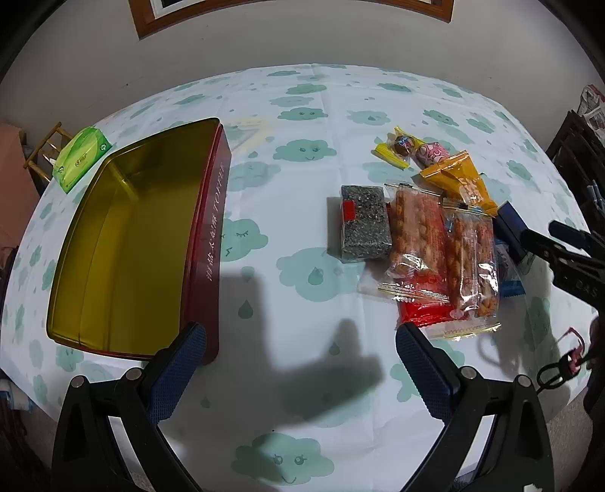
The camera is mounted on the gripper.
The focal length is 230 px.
**Report the depth value at the open red tin at <125, 246>. (Unit: cm) Number only.**
20.1

**Looking at this photo, is the spot at pixel <349, 72> or the table at <303, 114> farther from where the picture was taken?**
spot at pixel <349, 72>

**please estimate depth for the spot at pixel <239, 161>
(Unit: cm) Number only.**
24.2

**Order the spot at pixel <439, 286> and the spot at pixel <361, 161> by distance to the camera: which is closest?**
spot at pixel <439, 286>

